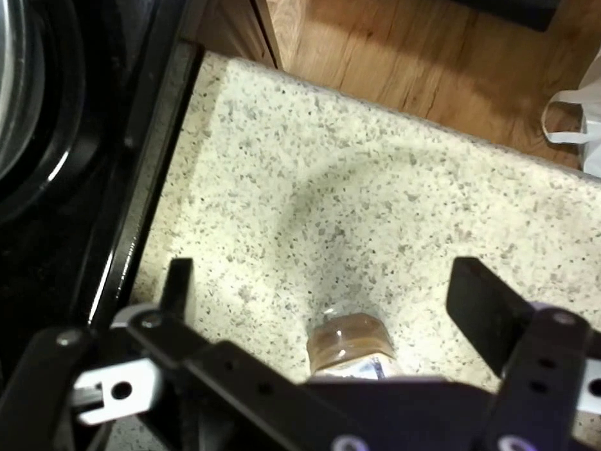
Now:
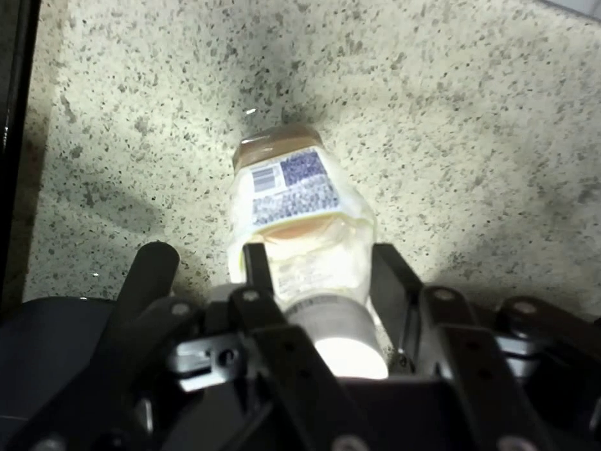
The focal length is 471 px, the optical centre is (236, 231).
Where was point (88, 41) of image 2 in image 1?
[203, 216]
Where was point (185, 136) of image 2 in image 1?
[286, 306]
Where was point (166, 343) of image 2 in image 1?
on the gripper
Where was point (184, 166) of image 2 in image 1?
[282, 334]
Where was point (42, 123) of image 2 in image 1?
[150, 284]
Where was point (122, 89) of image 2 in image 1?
[230, 259]
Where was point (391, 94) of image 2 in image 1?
hidden
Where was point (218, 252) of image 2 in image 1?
hidden
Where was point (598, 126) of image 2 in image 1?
out of view
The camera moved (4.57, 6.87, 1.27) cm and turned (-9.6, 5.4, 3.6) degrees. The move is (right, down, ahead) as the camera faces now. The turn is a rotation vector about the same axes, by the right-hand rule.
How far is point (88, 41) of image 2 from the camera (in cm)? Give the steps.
Same point in image 1: (203, 216)
Lens distortion: small
Corrected for the turn = (203, 216) rotated by (9.6, -5.4, -3.6) degrees = (153, 139)
Disparity in y = 139 - 41 = 98 px
Pixels from centre = 139 - 231 = -92 px
Depth = (focal length * move down - pixels from centre * move ahead) / disparity = (471 * 6.87 - (-92) * 1.27) / 98 = (3235.77 - (-116.84)) / 98 = 3352.61 / 98 = 34.2 cm
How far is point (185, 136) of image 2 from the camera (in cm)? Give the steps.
Same point in image 1: (286, 306)
Lens distortion: small
Corrected for the turn = (286, 306) rotated by (9.6, -5.4, -3.6) degrees = (243, 224)
Disparity in y = 224 - 136 = 88 px
Pixels from centre = 224 - 231 = -7 px
Depth = (focal length * move down - pixels from centre * move ahead) / disparity = (471 * 6.87 - (-7) * 1.27) / 88 = (3235.77 - (-8.89)) / 88 = 3244.66 / 88 = 36.9 cm
